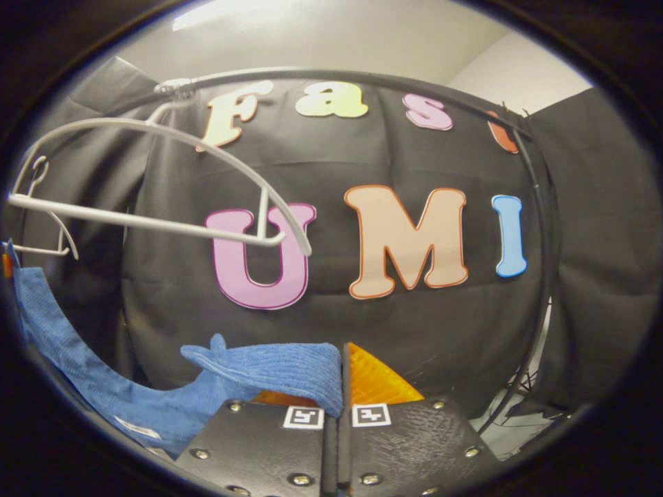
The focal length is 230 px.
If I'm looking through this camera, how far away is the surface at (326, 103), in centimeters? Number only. 58.3
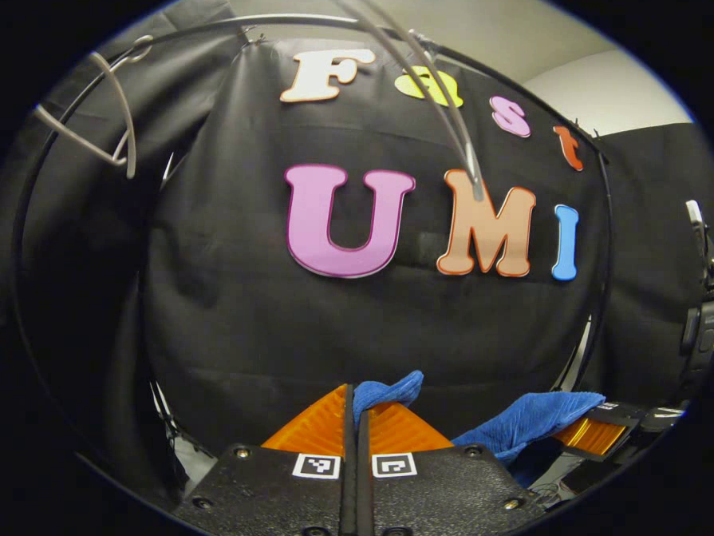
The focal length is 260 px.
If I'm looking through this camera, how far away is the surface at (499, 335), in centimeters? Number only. 61.3
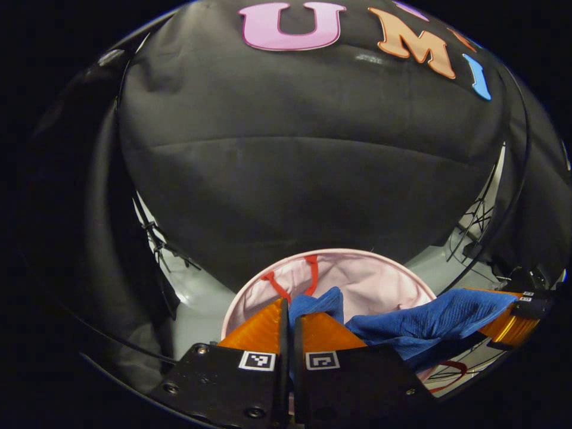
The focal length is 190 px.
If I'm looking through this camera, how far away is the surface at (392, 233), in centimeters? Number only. 58.4
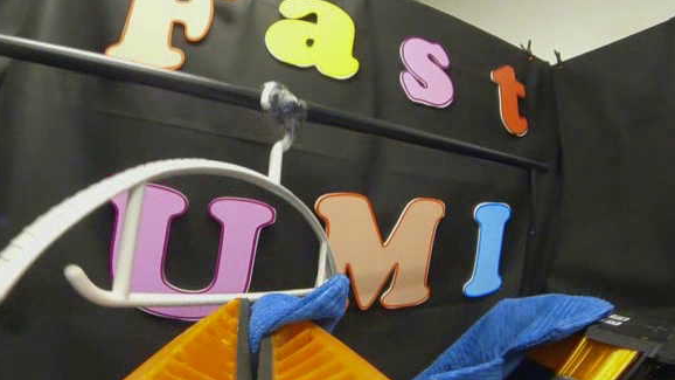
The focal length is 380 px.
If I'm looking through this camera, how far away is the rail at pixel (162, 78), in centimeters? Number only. 22.8
